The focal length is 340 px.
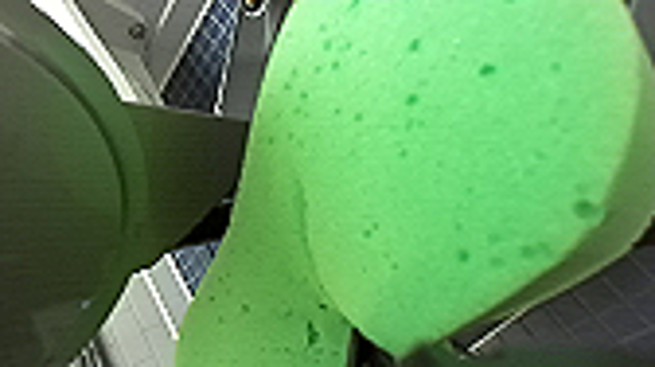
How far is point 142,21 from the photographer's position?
3.393ft

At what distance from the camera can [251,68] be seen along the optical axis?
0.599 m
